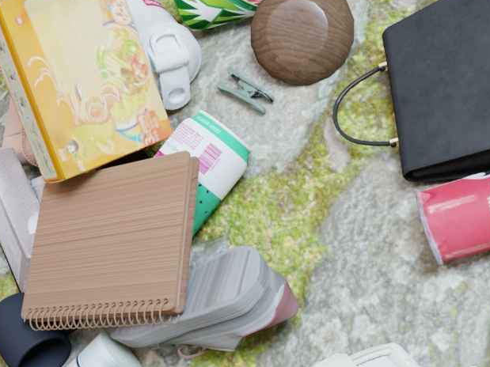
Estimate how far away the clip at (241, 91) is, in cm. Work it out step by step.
Edges: (219, 81), (264, 113)
Real span across the view: about 6.4 cm
Span in the image = sqrt((264 - 219)^2 + (113 - 81)^2) = 55 px
Focal length: about 730 px
Depth = focal length * real span / span in the image = 730 * 6.4 / 55 = 84.9 cm
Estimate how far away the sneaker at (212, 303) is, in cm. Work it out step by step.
Edges: (131, 347), (272, 269)
Real span across the view: about 16.3 cm
Span in the image = sqrt((272 - 131)^2 + (347 - 269)^2) = 161 px
Depth = focal length * real span / span in the image = 730 * 16.3 / 161 = 73.9 cm
